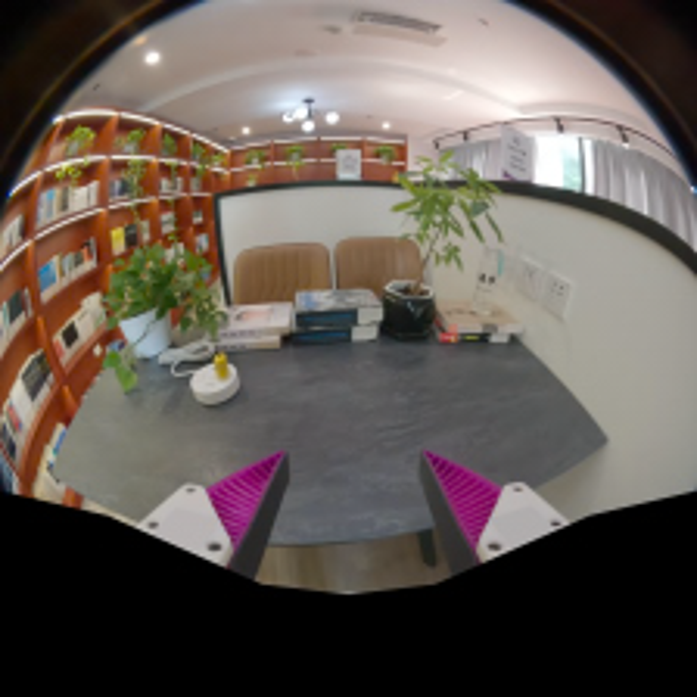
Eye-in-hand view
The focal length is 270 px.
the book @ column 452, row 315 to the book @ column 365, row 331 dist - 0.234 m
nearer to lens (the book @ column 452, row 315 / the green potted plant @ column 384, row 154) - the book
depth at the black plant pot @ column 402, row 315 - 0.630 m
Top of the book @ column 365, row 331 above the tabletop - 0.033 m
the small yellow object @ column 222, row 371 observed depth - 0.473 m
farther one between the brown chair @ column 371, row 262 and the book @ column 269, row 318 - the brown chair
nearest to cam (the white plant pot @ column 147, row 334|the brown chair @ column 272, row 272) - the white plant pot
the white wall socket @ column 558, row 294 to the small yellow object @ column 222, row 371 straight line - 0.752 m
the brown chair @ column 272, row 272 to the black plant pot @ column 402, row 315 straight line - 0.660 m
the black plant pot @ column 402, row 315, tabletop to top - 0.111 m
